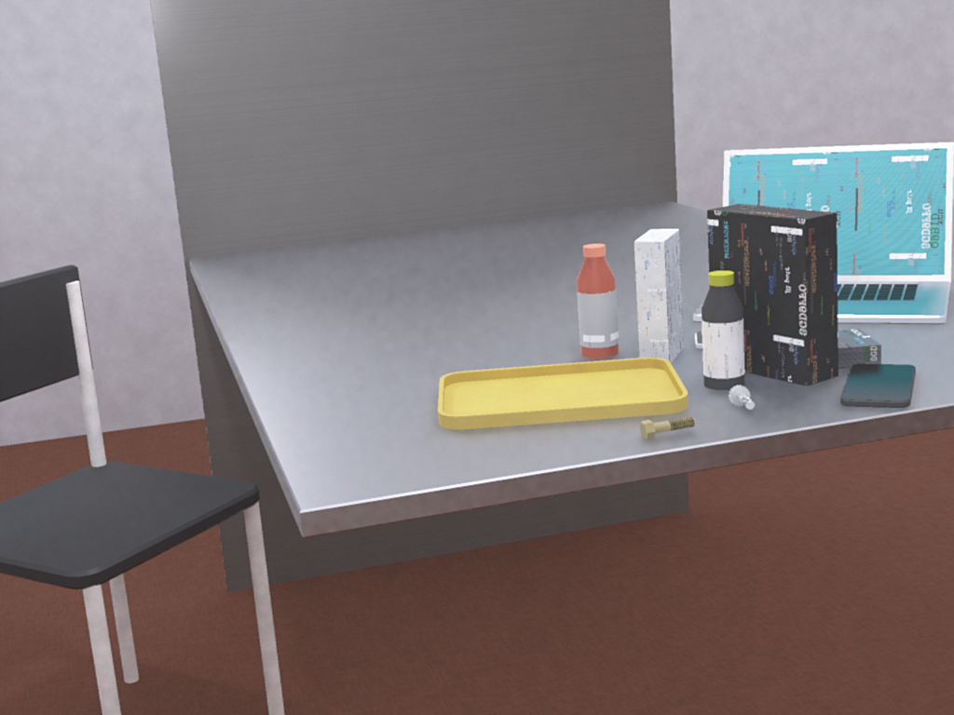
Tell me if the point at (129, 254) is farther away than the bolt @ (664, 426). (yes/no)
Yes.
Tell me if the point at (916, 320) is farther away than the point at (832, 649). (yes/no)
No.
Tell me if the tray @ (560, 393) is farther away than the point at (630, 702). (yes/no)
No.
